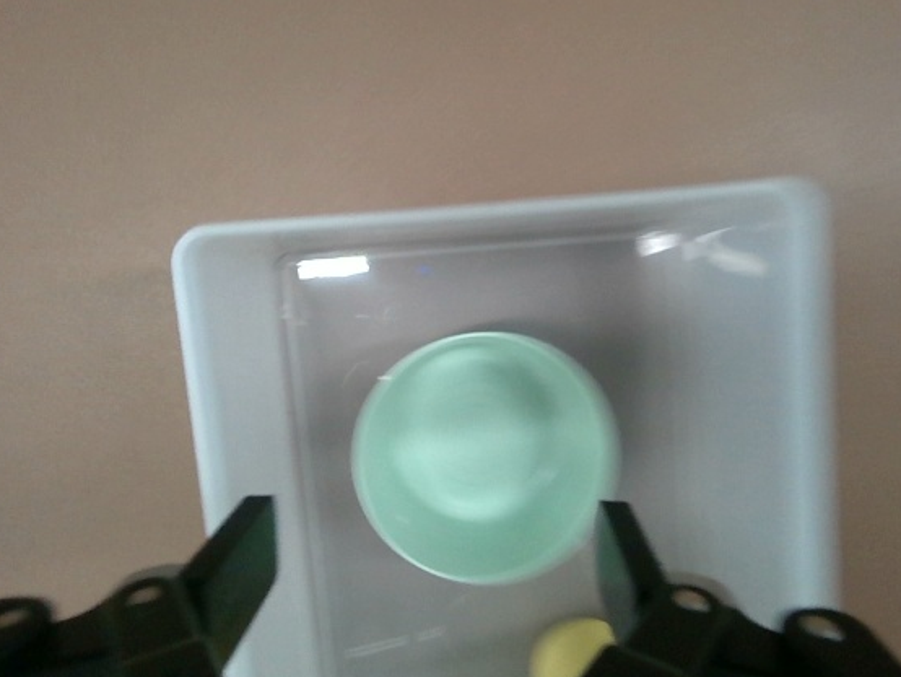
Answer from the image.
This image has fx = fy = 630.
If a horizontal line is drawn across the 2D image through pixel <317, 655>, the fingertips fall above it.
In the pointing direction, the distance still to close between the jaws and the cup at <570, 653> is 162 mm.
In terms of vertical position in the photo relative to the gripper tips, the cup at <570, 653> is further down.
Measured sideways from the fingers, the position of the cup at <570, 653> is 59 mm to the right.
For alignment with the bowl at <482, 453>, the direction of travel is right.
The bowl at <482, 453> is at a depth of 349 mm.
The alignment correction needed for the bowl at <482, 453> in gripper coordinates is 12 mm to the right and 36 mm down.
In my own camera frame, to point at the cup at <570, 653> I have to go down.
